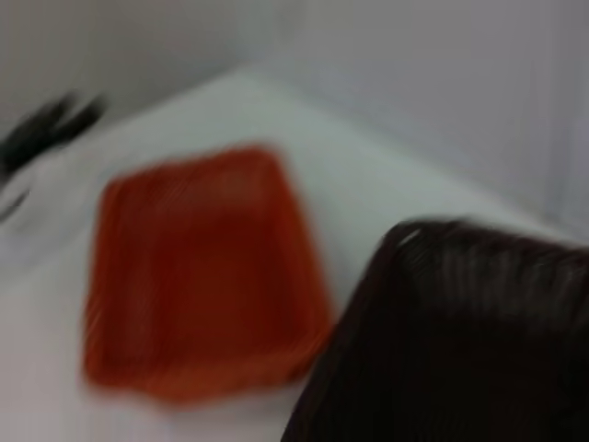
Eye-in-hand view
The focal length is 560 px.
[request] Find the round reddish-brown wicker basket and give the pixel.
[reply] I can't spot any round reddish-brown wicker basket.
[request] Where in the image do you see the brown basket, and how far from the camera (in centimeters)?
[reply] x=460, y=342, 50 centimetres
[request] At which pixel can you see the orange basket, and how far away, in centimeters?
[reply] x=198, y=271, 62 centimetres
